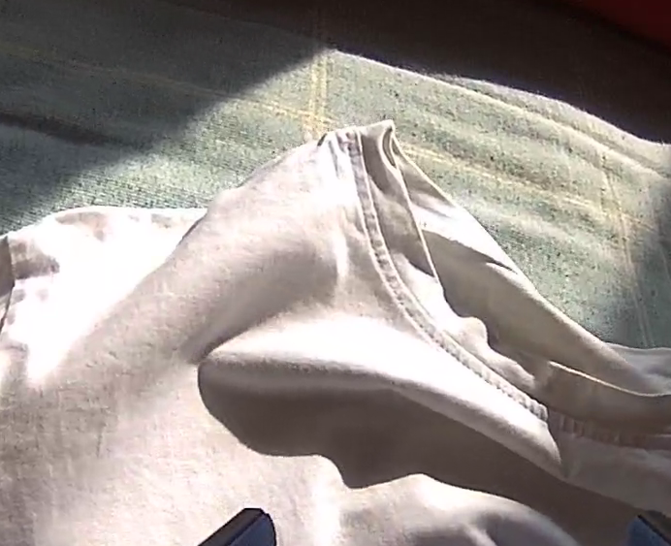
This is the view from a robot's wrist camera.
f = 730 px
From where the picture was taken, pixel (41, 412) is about 18.9 centimeters away.
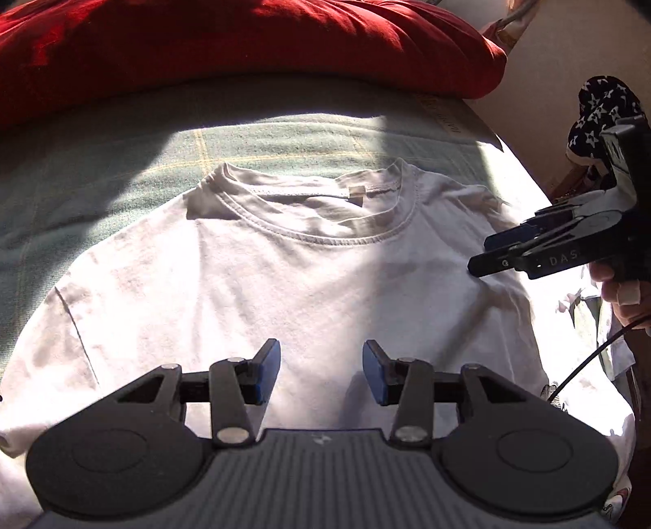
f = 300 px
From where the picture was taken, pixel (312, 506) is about 4.2 centimeters away.
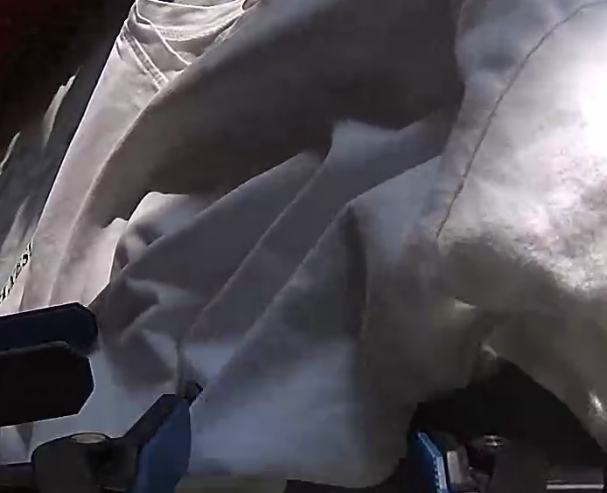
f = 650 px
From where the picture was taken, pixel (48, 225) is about 39.5 centimeters away.
